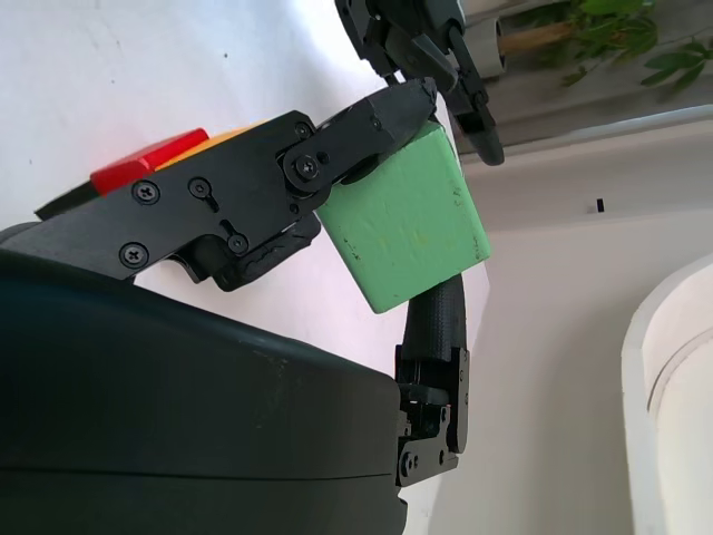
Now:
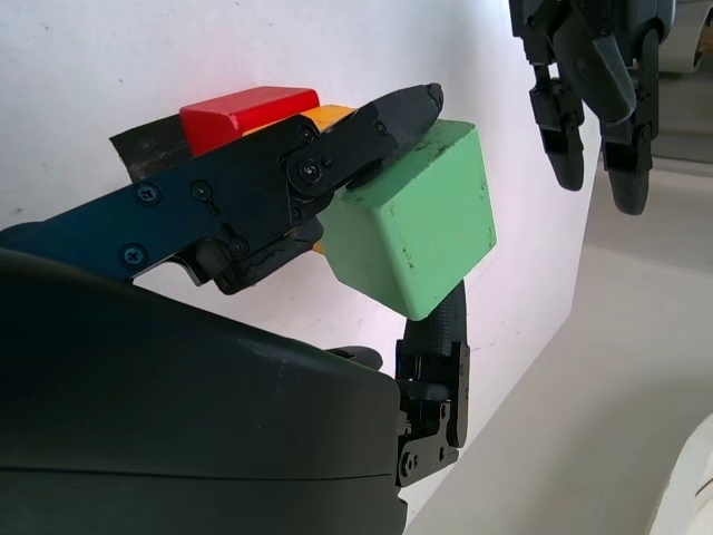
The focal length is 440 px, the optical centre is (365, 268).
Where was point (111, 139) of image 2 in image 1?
[36, 212]
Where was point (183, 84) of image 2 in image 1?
[86, 154]
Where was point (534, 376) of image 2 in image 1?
[483, 354]
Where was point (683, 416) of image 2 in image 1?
[611, 336]
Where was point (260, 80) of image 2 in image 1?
[152, 140]
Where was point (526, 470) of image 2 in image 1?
[509, 438]
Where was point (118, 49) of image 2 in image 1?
[21, 135]
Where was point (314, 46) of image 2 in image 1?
[189, 104]
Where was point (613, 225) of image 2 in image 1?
[496, 208]
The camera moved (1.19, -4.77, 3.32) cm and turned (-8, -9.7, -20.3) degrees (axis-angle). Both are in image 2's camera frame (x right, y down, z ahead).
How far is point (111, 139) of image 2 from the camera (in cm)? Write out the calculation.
In image 1: (36, 212)
Lens distortion: small
Without the rotation = (36, 212) rotated by (8, 9.7, 20.3) degrees = (174, 64)
Disparity in y = 64 - 139 = -75 px
Pixels from centre = 64 - 268 = -204 px
Depth = (focal length * move down - pixels from centre * move ahead) / disparity = (440 * (-4.77) - (-204) * 3.32) / (-75) = (-2098.8 - (-677.28)) / (-75) = -1421.52 / (-75) = 19.0 cm
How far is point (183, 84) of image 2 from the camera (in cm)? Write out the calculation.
In image 1: (86, 154)
Lens distortion: small
Without the rotation = (86, 154) rotated by (8, 9.7, 20.3) degrees = (231, 22)
Disparity in y = 22 - 84 = -62 px
Pixels from centre = 22 - 268 = -246 px
Depth = (focal length * move down - pixels from centre * move ahead) / disparity = (440 * (-4.77) - (-246) * 3.32) / (-62) = (-2098.8 - (-816.72)) / (-62) = -1282.08 / (-62) = 20.7 cm
